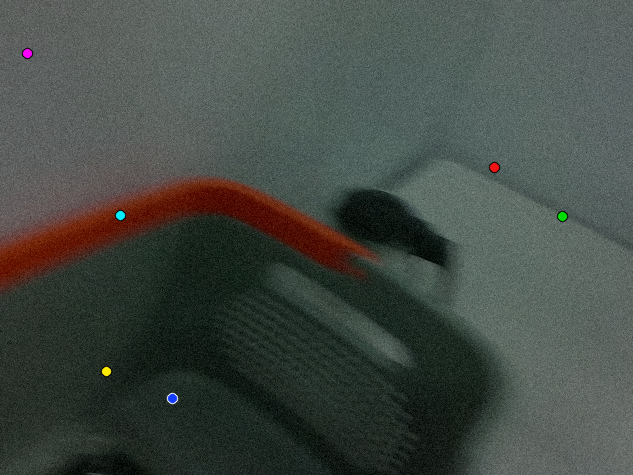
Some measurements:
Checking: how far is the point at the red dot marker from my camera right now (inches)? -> 32.4
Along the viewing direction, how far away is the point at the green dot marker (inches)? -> 31.0
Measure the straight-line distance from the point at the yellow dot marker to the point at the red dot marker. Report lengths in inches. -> 22.9
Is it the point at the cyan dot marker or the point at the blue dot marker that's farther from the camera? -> point at the blue dot marker
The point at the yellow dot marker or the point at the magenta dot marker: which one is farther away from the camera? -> point at the yellow dot marker
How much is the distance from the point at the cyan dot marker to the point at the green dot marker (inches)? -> 23.9
